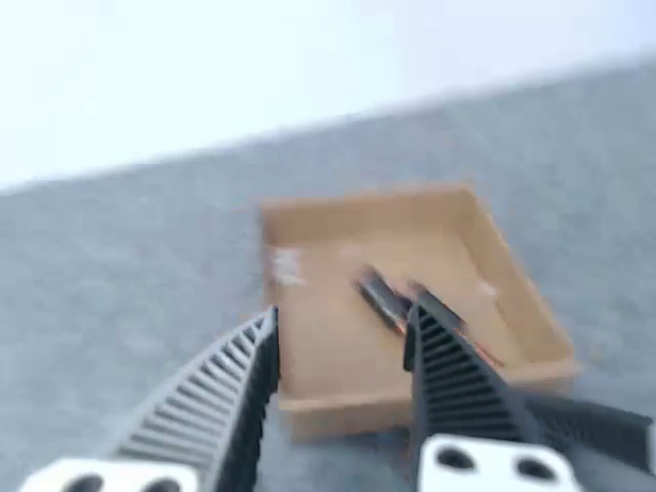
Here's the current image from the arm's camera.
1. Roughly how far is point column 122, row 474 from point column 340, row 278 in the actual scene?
They're about 26.5 cm apart.
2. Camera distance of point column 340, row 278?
That's 33.0 cm.
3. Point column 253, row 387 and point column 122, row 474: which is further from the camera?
The farther one is point column 253, row 387.
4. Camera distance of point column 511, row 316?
I'd estimate 29.9 cm.
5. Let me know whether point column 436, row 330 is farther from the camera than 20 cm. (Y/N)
N.
